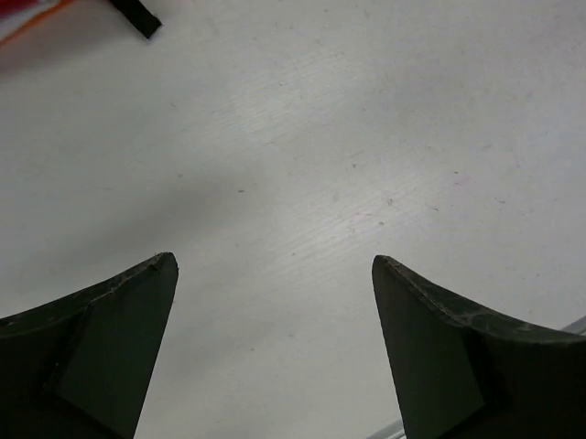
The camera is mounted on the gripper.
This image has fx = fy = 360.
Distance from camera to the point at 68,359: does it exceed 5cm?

yep

